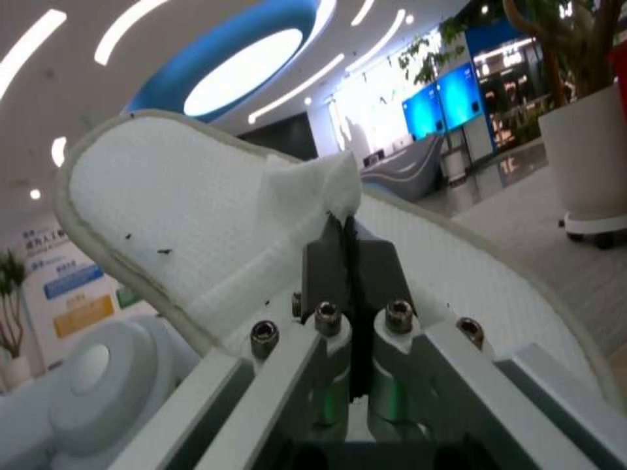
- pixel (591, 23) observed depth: 4.6 ft
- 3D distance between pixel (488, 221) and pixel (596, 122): 4.6 ft
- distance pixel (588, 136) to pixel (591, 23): 1.3 ft
